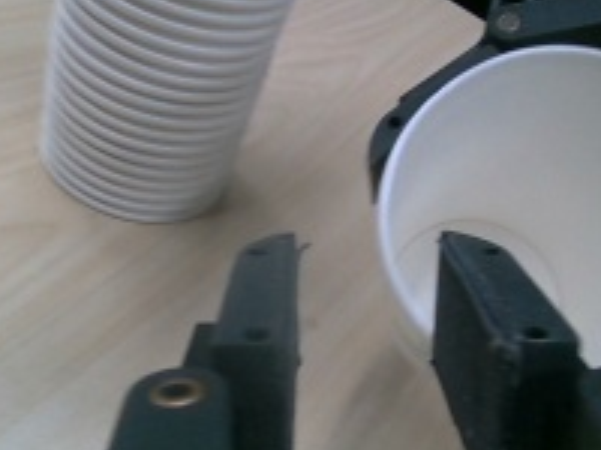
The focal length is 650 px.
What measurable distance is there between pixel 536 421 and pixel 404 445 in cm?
14.6

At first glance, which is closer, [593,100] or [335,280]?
[593,100]

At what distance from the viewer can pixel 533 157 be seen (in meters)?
0.137

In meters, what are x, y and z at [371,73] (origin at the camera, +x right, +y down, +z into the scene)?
(0.043, -0.091, 0.397)

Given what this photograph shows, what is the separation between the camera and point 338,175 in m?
0.307

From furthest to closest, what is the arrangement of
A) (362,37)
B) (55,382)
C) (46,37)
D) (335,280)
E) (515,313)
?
(362,37), (46,37), (335,280), (55,382), (515,313)

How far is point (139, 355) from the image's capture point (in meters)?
0.199

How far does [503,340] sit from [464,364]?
13mm

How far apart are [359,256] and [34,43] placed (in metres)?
0.173

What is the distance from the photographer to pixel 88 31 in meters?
0.198

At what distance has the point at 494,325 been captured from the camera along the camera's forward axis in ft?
0.251

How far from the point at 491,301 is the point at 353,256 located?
188mm

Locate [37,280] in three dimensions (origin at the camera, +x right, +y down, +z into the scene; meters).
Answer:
(-0.083, 0.018, 0.205)

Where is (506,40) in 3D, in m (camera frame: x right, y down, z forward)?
(0.047, -0.042, 0.149)

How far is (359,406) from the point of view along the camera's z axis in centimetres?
21.4

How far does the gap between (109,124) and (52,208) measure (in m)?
0.039

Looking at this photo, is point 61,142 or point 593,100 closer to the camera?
point 593,100

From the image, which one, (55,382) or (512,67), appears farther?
(55,382)

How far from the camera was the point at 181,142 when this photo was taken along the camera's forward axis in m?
0.220

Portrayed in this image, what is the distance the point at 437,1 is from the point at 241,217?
14.09 inches

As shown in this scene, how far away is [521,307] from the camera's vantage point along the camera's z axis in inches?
3.11

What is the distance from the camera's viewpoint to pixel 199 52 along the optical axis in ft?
0.647

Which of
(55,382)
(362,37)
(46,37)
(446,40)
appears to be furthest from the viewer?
(446,40)
